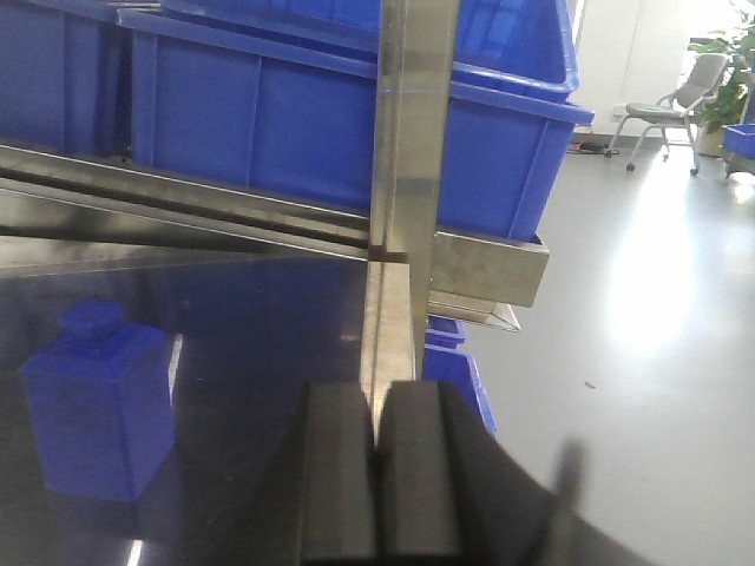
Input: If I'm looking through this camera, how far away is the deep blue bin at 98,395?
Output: Roughly 0.250 m.
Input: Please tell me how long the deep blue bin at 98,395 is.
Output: It measures roughly 0.093 m.
